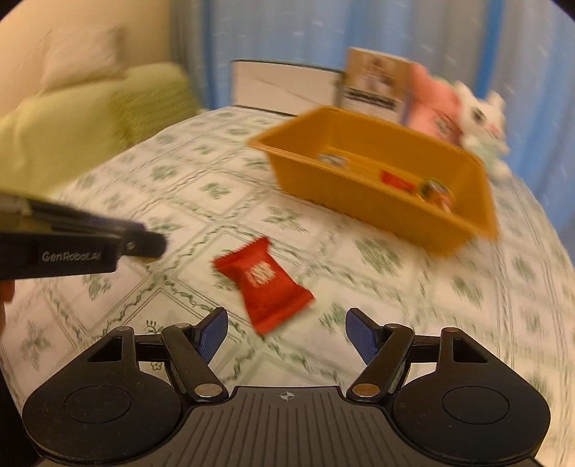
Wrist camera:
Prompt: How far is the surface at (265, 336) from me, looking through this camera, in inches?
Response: approximately 7.1 in

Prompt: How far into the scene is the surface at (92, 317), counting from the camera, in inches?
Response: approximately 6.8 in

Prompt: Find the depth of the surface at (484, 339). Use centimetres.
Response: approximately 17.8 cm

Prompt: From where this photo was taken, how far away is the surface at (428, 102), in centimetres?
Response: approximately 43.9 cm

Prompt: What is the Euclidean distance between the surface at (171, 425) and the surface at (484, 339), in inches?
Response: approximately 9.5 in

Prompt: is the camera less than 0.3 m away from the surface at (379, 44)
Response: no

